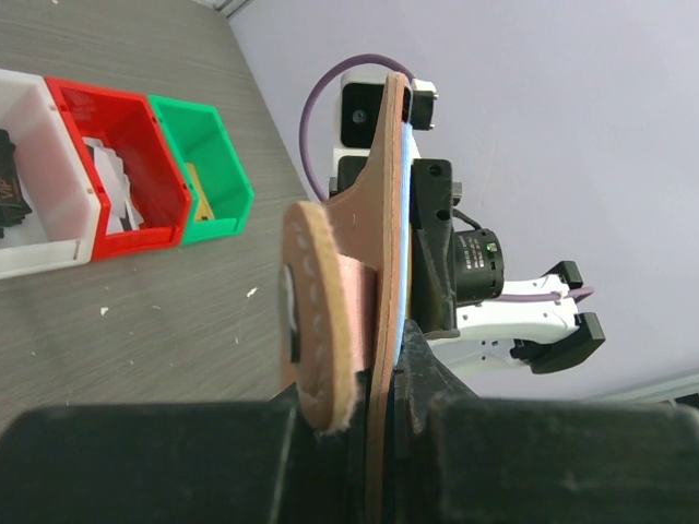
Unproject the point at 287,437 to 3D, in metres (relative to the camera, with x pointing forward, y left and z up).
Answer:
(0.033, 0.004, -0.012)

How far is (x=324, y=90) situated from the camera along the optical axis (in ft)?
3.109

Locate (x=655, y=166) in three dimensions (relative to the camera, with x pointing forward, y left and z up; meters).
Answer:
(0.735, -0.505, 0.158)

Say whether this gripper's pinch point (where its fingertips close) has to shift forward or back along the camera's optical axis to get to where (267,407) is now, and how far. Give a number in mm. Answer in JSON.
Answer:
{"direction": "back", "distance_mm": 115}

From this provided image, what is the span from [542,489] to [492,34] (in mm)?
909

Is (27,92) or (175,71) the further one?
(175,71)

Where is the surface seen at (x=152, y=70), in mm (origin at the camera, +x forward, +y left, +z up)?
(739, 297, 291)

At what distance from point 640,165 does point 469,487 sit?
2.874 feet

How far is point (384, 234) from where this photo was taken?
0.093 meters

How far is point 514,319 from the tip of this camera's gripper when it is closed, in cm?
32.4

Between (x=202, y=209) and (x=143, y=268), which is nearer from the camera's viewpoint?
(x=143, y=268)

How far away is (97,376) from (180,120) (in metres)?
0.350

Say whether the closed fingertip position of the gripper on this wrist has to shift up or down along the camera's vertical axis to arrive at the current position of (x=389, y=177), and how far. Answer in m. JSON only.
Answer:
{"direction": "up", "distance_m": 0.036}

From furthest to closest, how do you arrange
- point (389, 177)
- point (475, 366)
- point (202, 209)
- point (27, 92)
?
point (202, 209) → point (475, 366) → point (27, 92) → point (389, 177)

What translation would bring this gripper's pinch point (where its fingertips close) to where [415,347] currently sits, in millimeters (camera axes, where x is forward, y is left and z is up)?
(-40, -6, -1)

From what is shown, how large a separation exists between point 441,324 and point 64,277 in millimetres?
457

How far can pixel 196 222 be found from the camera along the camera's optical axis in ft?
2.025

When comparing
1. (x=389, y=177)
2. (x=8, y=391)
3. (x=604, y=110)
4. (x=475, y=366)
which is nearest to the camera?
(x=389, y=177)

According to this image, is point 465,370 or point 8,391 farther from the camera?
point 465,370

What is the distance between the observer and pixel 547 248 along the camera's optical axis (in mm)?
827

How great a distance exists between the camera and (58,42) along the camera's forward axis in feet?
2.021

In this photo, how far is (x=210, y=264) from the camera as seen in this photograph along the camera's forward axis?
0.680 meters

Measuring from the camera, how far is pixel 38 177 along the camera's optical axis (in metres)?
0.494

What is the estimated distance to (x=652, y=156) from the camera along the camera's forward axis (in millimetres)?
735

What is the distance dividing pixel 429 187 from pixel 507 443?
23.3cm

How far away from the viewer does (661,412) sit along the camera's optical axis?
32 millimetres

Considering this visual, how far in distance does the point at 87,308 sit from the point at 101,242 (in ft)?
0.235
